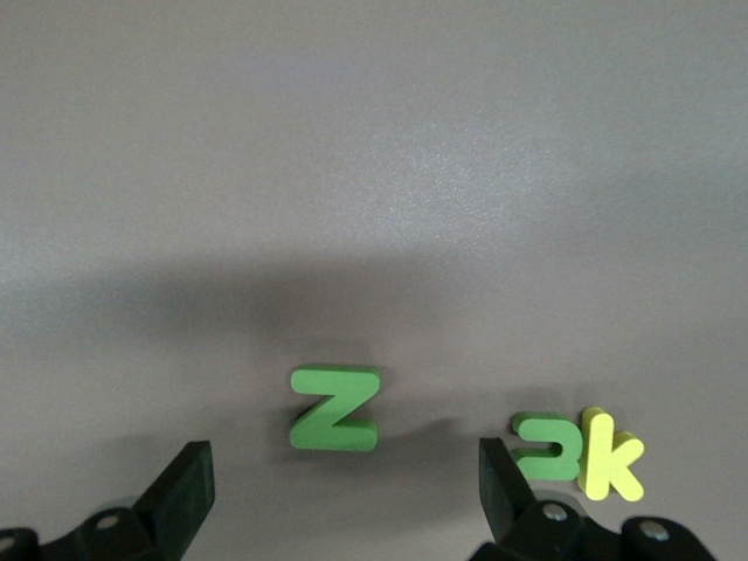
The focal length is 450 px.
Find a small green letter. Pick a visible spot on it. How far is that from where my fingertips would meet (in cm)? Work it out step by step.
Where the fingertips would meet: pixel (346, 447), depth ~ 16.4 cm
Small green letter: pixel (556, 464), depth ~ 16.5 cm
Ahead = object depth - fingertip depth = 16.5 - 16.4 = 0.1 cm
Right of the fingertips ~ 7.7 cm
Down from the fingertips ~ 0.7 cm
Distance = sqrt(ahead**2 + right**2 + down**2) = sqrt(0.1**2 + 7.7**2 + 0.7**2) = 7.7 cm
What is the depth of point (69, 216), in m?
0.160
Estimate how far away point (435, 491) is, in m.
0.172
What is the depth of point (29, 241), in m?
0.160
